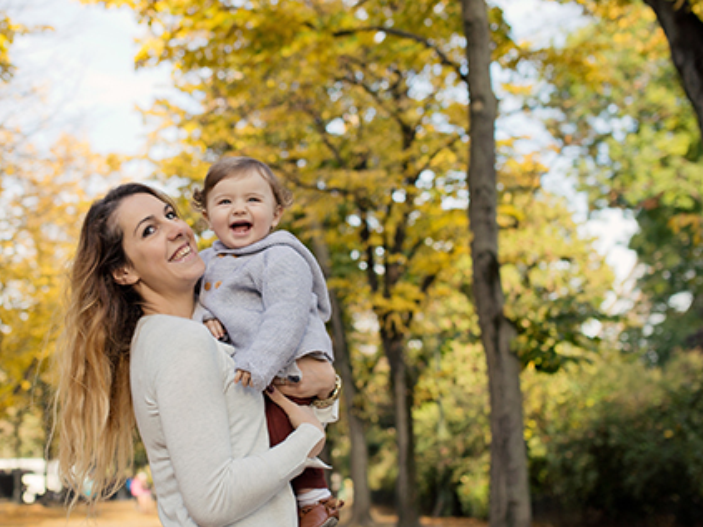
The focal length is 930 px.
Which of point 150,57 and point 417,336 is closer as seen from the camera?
point 150,57

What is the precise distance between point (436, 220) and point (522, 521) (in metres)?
4.81

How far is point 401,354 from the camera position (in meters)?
18.0

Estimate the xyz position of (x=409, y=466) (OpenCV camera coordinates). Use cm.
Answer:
(109, 389, 1820)

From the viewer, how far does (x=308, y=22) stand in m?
10.6

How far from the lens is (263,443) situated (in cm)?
242

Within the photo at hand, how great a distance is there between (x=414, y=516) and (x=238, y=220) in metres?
16.0

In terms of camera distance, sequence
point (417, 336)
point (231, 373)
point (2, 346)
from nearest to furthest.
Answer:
point (231, 373)
point (417, 336)
point (2, 346)

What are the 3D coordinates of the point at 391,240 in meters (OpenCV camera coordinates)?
(0.72, -0.44, 17.31)

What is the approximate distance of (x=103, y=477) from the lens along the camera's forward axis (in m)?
2.66

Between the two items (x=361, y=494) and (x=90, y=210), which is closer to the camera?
(x=90, y=210)

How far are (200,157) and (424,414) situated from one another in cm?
1481

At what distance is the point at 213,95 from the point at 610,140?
1557cm

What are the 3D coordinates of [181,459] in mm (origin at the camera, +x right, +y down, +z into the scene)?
(-409, 473, 2223)

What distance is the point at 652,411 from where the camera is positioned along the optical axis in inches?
703

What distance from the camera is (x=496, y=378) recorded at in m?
11.3

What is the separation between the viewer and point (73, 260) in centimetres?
264

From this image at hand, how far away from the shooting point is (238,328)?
2.50 m

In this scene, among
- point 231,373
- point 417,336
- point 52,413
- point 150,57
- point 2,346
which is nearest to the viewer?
point 231,373

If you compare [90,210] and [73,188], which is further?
[73,188]

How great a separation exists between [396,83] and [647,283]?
21.0 m

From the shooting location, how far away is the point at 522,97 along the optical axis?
55.4 ft

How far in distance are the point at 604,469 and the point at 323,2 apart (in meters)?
10.7
